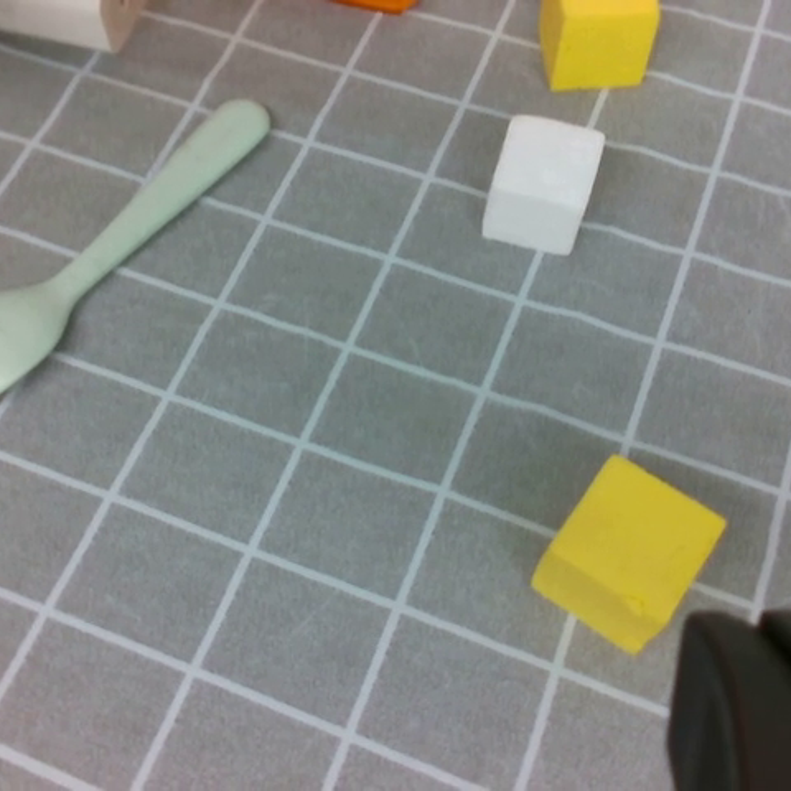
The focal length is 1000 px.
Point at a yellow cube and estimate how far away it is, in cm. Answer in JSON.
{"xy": [631, 552], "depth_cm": 26.3}
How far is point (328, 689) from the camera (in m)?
0.283
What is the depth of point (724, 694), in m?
0.097
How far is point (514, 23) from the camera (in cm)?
39.8
